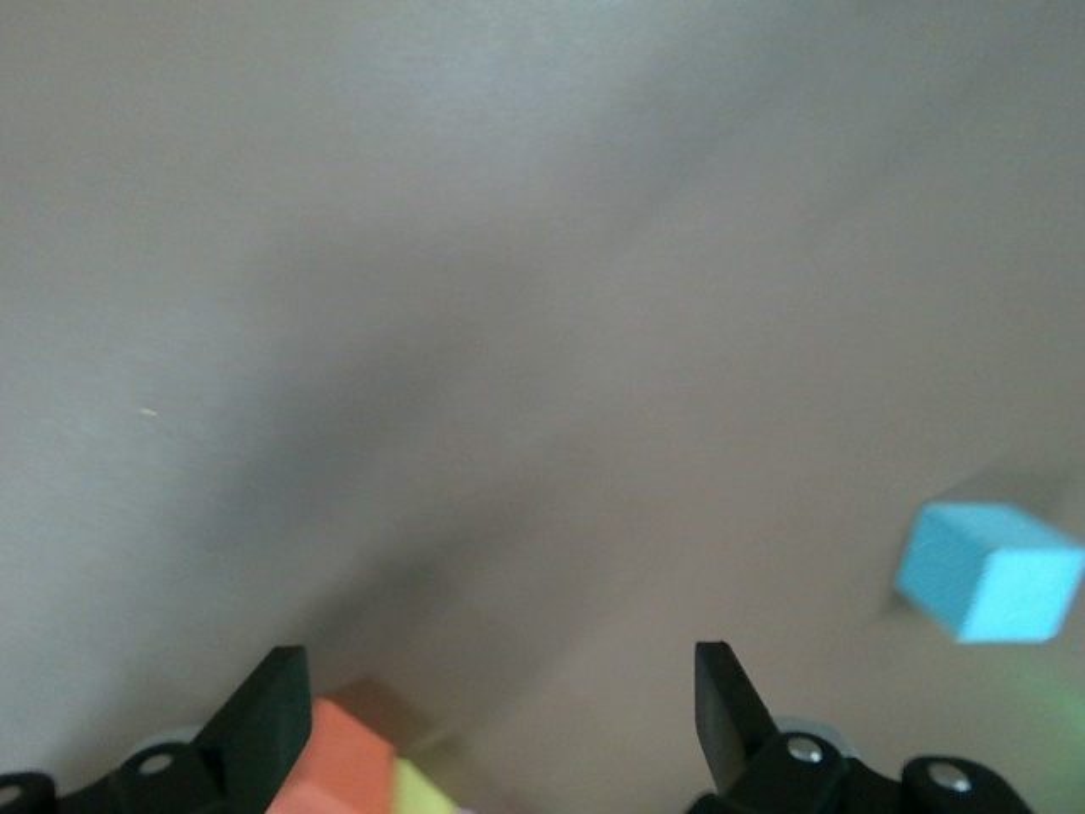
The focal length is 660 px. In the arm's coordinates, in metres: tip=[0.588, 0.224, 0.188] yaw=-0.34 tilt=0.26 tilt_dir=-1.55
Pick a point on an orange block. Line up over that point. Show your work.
Orange block: at (344, 770)
Going straight down, the gripper lands at: (486, 395)
Error right in the picture ~ -0.090 m
Error up in the picture ~ -0.202 m
Picture right, in the arm's axes = (cos(yaw), sin(yaw)) = (cos(-0.34), sin(-0.34)) = (0.943, -0.333)
Picture up, in the arm's axes = (-sin(yaw), cos(yaw)) = (0.333, 0.943)
Move = error right * picture right + error up * picture up = -0.090 * (0.943, -0.333) + (-0.202) * (0.333, 0.943) = (-0.152, -0.161) m
New position = tip + move = (0.588, 0.224) + (-0.152, -0.161) = (0.436, 0.063) m
Distance to move = sqrt((-0.152)**2 + (-0.161)**2) = 0.221 m
Lined up before moving (within 0.02 m)? 0.221 >= 0.02, so no
